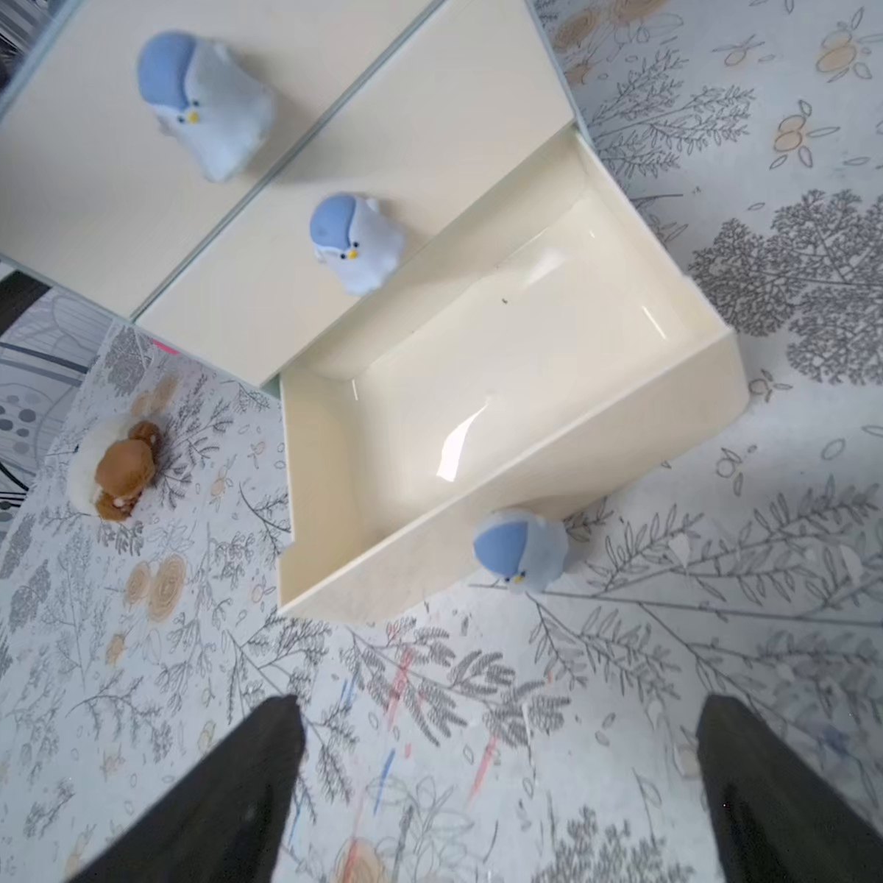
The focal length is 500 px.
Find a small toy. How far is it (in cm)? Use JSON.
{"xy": [214, 105], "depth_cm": 12.7}
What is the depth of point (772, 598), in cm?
14.6
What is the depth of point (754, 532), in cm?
15.4
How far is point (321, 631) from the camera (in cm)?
23.4
